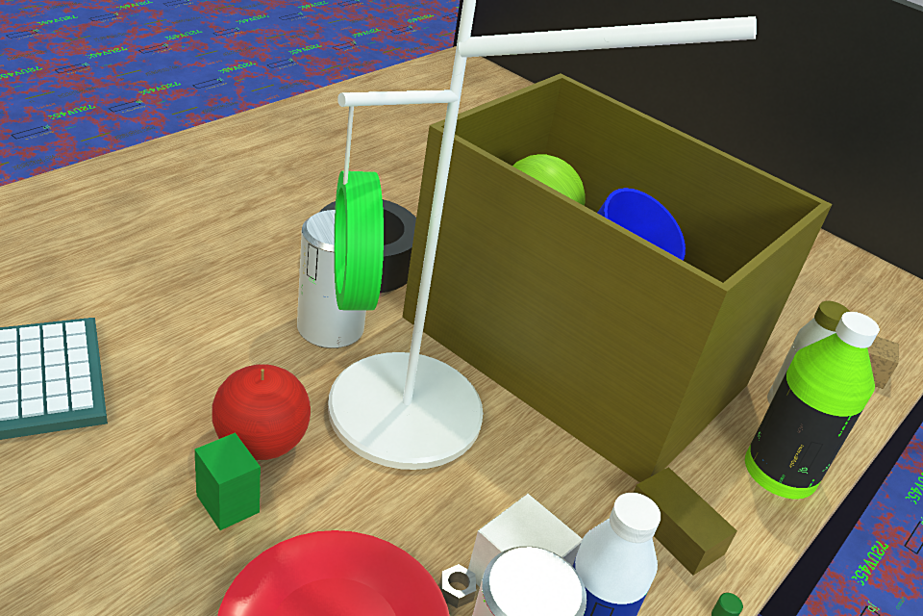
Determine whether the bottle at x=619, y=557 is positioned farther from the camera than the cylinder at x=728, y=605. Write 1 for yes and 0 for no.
0

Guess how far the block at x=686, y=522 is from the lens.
74.9 centimetres

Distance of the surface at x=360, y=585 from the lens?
68.9 centimetres

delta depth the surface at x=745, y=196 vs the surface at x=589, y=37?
27.0 centimetres

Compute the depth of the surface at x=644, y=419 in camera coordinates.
78.4 centimetres

